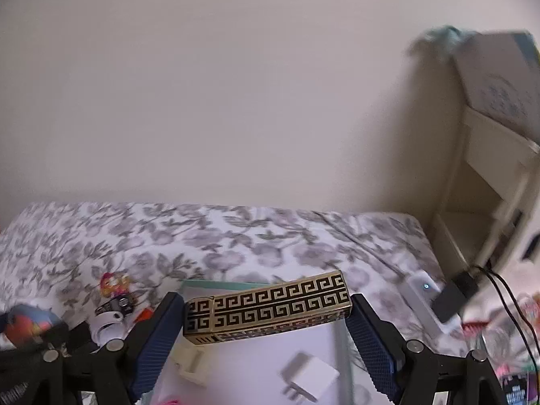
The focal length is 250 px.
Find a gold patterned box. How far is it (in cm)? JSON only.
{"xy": [305, 302], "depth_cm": 10.6}
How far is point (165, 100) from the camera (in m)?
0.442
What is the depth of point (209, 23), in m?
0.344
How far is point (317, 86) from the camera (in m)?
0.401
